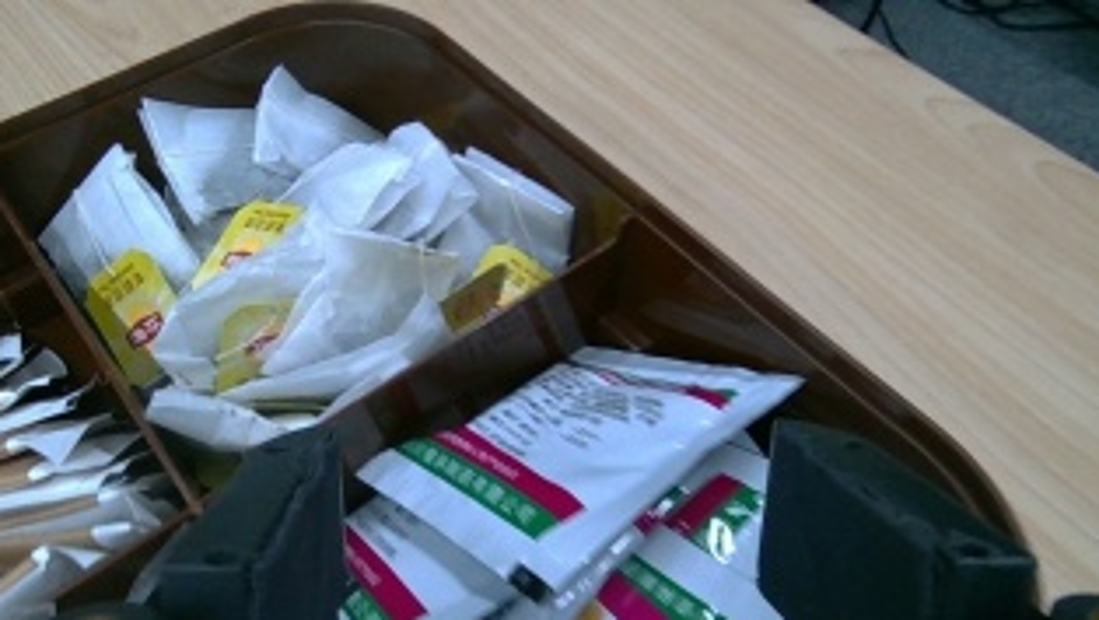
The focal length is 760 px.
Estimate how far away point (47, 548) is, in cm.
15.1
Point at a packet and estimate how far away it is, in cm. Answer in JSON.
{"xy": [530, 481], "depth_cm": 16.3}
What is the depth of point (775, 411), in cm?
18.2
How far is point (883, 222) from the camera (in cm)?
27.0
